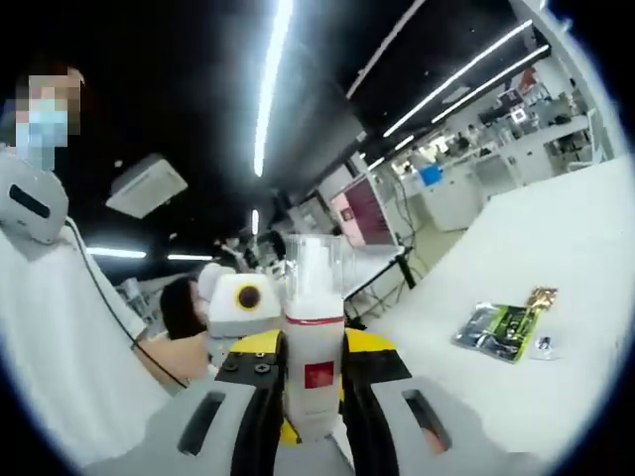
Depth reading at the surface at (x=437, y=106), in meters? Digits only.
3.698

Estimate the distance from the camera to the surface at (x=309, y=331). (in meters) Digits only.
0.098

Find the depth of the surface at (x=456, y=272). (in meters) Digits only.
0.506

